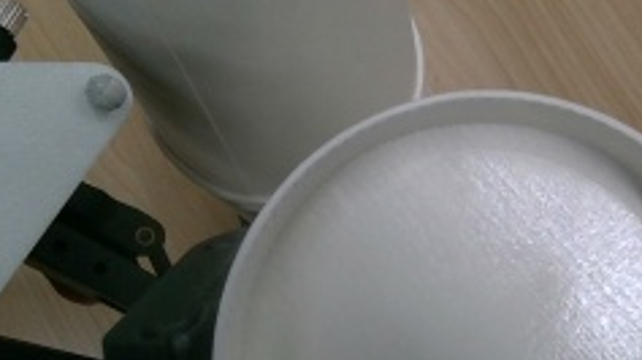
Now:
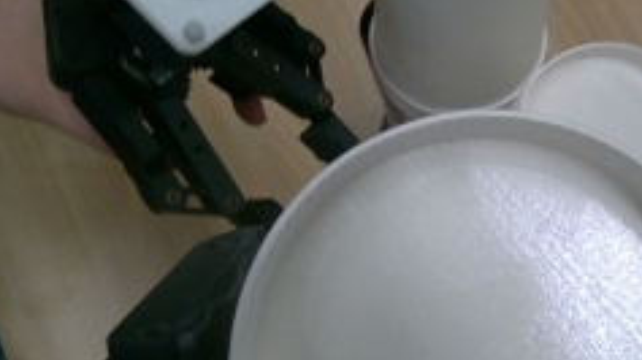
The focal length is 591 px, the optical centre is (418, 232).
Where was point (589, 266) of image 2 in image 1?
moved
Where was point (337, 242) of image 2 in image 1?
moved
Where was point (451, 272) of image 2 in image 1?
moved
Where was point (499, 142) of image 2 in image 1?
moved
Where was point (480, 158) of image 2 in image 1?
moved
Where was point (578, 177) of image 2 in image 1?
moved
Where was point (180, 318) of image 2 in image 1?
on the gripper
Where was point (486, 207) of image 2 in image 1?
moved
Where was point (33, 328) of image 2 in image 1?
out of view
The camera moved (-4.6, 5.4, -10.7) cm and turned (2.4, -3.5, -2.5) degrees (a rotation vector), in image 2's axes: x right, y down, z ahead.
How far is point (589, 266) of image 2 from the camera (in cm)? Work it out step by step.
Same point in image 1: it moved, so can't triangulate
Estimated depth ≈ 7.9 cm
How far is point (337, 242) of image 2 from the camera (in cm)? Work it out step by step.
Same point in image 1: it moved, so can't triangulate
Estimated depth ≈ 8.0 cm
